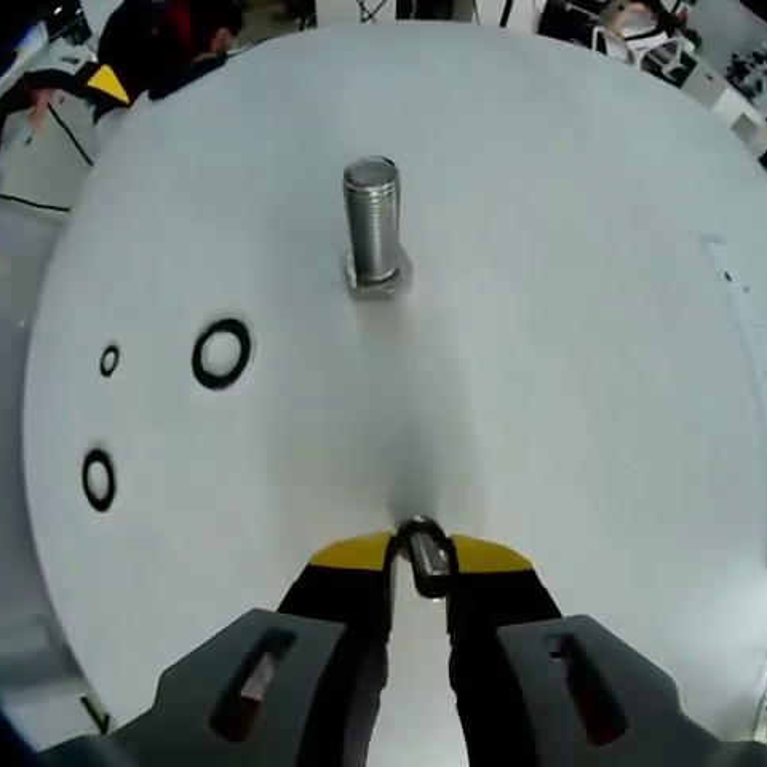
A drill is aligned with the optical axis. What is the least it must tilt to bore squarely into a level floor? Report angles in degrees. 14 degrees.
